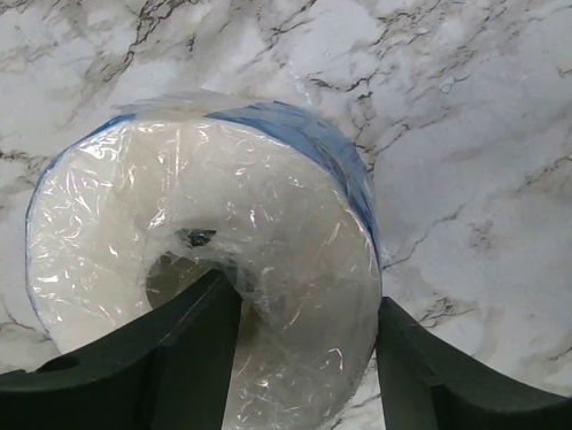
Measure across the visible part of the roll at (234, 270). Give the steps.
Physical span ≈ 10.4 cm
Endpoints: (26, 270), (378, 270)
Span in pixels = 378 - 26 = 352 px
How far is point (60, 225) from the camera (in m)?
0.13
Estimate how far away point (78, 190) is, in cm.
12.3
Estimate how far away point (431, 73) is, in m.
0.20
